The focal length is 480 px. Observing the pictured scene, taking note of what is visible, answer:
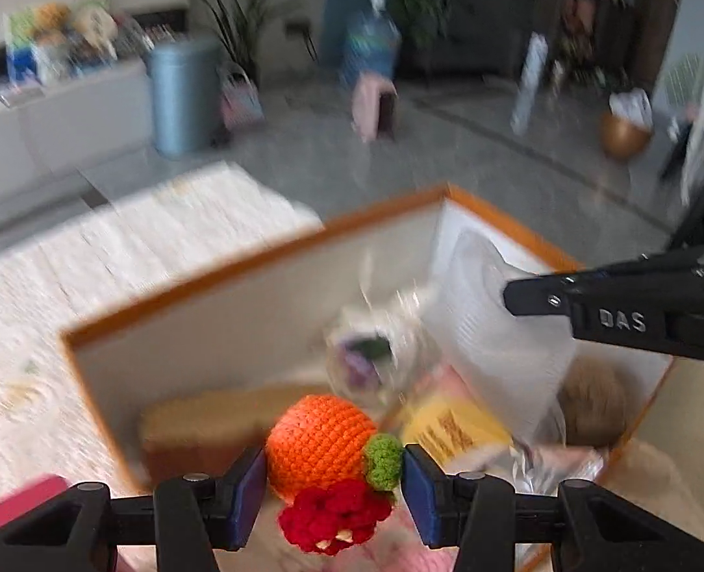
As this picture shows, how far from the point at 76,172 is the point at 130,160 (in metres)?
0.20

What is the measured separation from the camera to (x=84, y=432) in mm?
264

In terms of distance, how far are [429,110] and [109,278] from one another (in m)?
2.08

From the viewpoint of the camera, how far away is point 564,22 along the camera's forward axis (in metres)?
3.69

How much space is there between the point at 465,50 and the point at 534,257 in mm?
2703

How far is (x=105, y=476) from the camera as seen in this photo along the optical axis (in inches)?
9.51

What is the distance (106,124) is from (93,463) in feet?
5.01

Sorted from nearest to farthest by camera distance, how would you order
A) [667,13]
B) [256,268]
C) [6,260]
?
1. [256,268]
2. [6,260]
3. [667,13]

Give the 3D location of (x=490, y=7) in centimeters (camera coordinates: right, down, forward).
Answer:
(84.2, -172.5, 252.9)

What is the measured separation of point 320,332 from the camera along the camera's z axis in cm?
33.1

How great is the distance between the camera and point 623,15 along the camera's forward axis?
3824 mm

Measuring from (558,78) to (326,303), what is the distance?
3714 mm

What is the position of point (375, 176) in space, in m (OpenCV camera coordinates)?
(0.077, -0.354, 1.545)

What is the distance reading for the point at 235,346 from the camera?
0.28 meters

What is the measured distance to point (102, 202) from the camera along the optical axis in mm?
1299

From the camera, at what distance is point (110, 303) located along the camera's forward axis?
0.36m

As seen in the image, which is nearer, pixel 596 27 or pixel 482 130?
pixel 482 130

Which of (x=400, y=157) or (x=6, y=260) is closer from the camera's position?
(x=6, y=260)

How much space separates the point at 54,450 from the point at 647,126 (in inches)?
95.34

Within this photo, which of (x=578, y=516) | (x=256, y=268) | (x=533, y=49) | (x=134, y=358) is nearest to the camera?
(x=578, y=516)

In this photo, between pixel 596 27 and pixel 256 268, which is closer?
pixel 256 268

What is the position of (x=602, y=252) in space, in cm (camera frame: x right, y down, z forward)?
(78.4, -12.4, 137.9)

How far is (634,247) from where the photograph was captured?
144.7cm
